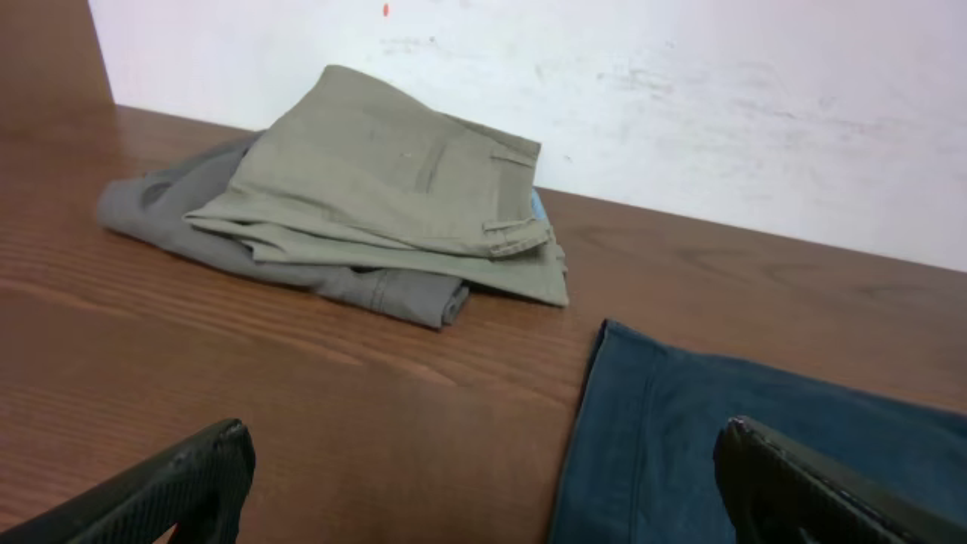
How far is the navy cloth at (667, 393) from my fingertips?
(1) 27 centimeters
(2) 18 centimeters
(1) 27 centimeters
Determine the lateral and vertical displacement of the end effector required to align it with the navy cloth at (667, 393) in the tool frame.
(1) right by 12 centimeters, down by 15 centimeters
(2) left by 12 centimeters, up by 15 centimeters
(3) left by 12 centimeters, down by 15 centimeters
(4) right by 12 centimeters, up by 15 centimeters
(1) right by 12 centimeters, down by 15 centimeters
